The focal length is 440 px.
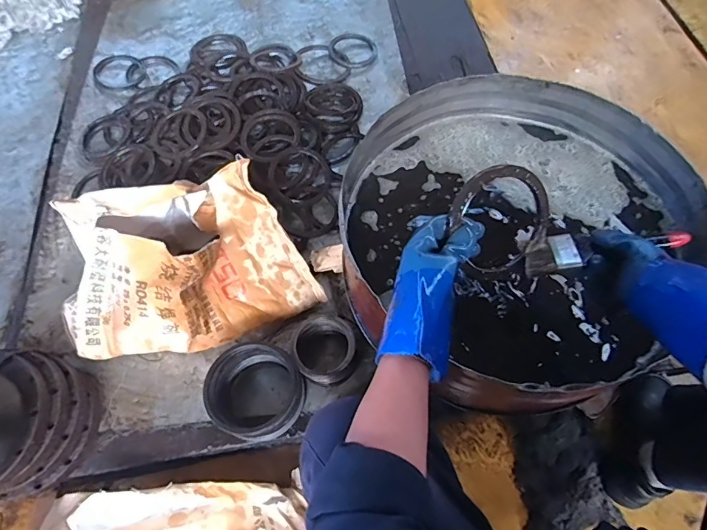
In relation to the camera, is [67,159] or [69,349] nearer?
[69,349]

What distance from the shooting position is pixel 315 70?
4.212 ft

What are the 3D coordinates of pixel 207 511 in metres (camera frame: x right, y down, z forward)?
(-0.265, 0.447, 0.798)

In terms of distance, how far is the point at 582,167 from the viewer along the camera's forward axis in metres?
0.78

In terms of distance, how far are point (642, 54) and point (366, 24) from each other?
2.477ft

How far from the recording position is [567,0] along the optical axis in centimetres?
128.0

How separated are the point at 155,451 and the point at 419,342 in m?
0.64

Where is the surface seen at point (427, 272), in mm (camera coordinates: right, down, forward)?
(86, 9, 514)

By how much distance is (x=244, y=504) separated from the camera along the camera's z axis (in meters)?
0.77

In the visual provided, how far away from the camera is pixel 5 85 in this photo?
1270mm

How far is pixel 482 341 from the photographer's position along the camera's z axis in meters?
0.66

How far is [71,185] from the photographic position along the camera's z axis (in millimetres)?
1084

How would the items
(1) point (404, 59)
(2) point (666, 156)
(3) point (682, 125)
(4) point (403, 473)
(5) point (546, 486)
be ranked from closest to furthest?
1. (4) point (403, 473)
2. (2) point (666, 156)
3. (5) point (546, 486)
4. (3) point (682, 125)
5. (1) point (404, 59)

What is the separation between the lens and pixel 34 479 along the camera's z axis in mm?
753

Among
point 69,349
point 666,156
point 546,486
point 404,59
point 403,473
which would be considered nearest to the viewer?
point 403,473

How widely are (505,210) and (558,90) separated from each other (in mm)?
229

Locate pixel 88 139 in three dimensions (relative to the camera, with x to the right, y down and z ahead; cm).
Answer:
(-67.6, -32.1, 112.2)

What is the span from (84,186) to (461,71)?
3.444 feet

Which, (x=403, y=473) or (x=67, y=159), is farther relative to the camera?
(x=67, y=159)

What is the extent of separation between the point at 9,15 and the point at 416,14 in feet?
4.06

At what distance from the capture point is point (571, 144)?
80.5cm

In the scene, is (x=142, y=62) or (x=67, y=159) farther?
(x=142, y=62)

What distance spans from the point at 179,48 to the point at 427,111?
35.65 inches
